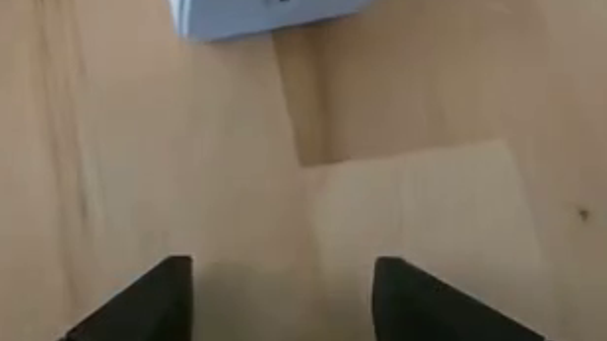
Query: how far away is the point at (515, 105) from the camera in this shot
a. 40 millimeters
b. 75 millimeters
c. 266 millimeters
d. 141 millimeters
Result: d
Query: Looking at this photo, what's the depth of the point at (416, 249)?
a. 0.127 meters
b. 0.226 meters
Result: a
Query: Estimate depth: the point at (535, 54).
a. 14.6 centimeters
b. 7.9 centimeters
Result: a
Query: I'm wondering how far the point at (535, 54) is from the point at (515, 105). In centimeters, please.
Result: 1.4 centimeters.
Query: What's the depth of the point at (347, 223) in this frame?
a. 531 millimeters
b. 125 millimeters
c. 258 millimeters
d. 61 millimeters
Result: b
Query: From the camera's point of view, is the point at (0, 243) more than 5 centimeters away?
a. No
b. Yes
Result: b
